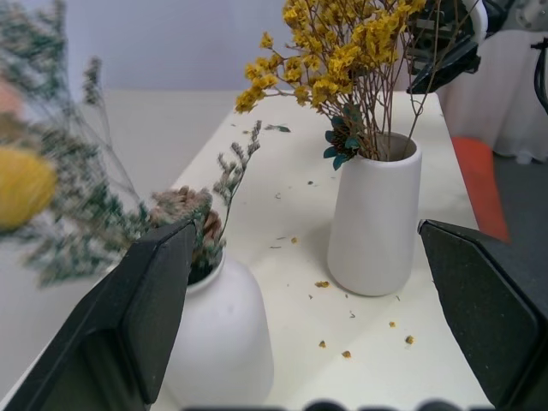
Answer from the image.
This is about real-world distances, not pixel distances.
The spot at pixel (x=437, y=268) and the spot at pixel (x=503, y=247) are 2 cm apart.
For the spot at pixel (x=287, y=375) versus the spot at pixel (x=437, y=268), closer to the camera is the spot at pixel (x=437, y=268).
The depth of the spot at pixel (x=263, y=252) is 37 cm.
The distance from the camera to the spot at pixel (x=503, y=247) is 7 cm.
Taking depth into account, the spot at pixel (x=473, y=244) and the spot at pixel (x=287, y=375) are 23 cm apart.
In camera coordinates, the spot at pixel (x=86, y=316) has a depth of 6 cm.
